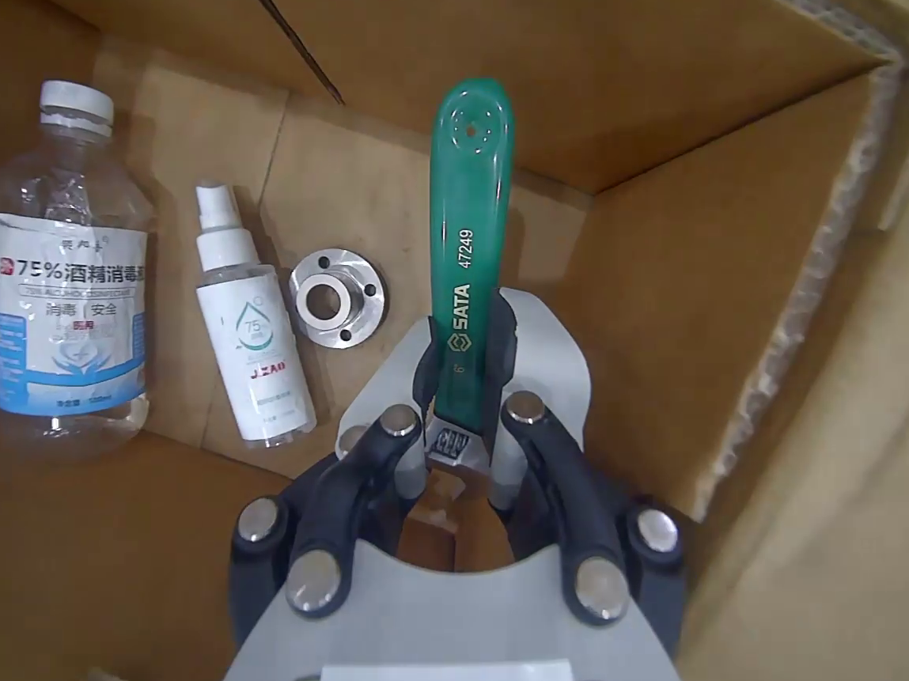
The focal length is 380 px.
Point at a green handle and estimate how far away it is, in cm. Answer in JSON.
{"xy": [471, 138], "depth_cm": 9.9}
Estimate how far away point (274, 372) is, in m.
0.199
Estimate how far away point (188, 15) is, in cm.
14.2
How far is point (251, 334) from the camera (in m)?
0.193
